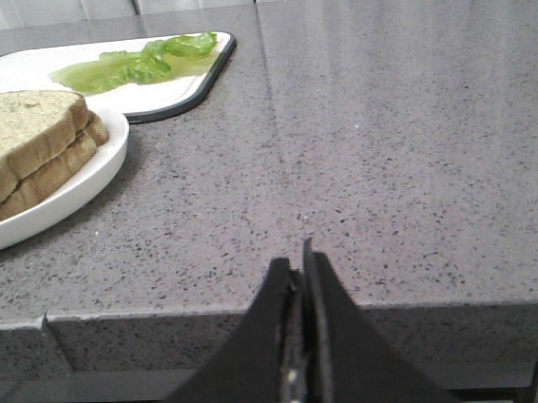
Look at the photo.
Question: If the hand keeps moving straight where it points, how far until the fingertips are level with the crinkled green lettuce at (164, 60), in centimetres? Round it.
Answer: I'd say 38 centimetres.

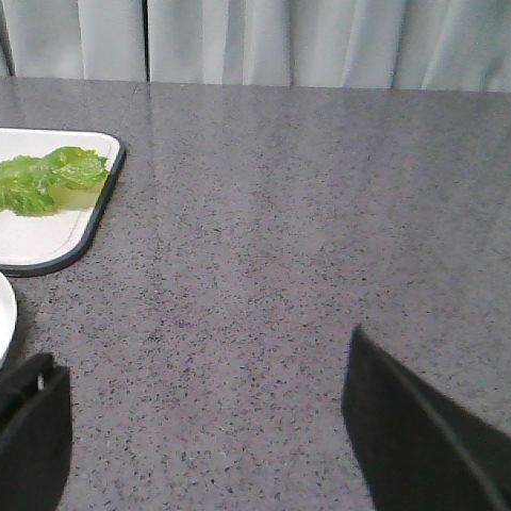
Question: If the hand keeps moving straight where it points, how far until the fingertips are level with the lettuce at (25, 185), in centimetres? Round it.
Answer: I'd say 36 centimetres.

